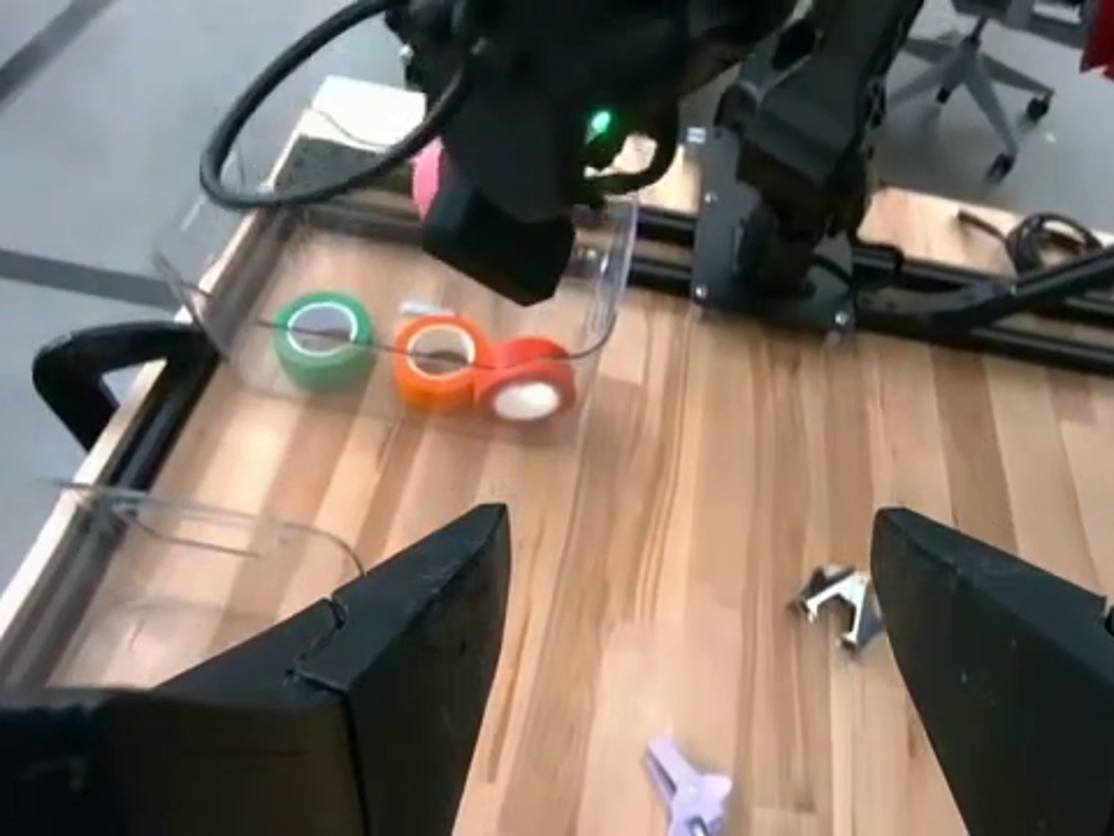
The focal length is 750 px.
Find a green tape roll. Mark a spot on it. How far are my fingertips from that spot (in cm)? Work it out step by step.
Where the fingertips would meet: pixel (701, 556), depth ≈ 11.0 cm
Green tape roll: pixel (335, 368), depth ≈ 47.5 cm
Ahead = object depth − fingertip depth = 47.5 − 11.0 = 36.5 cm
Right of the fingertips ≈ -19.8 cm
Down from the fingertips ≈ -5.5 cm
Straight-line distance = √(ahead² + right² + down²) = √(36.5² + (-19.8)² + (-5.5)²) = 41.9 cm
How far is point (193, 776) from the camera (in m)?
0.040
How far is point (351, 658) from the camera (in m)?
0.063
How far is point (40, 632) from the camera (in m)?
0.377
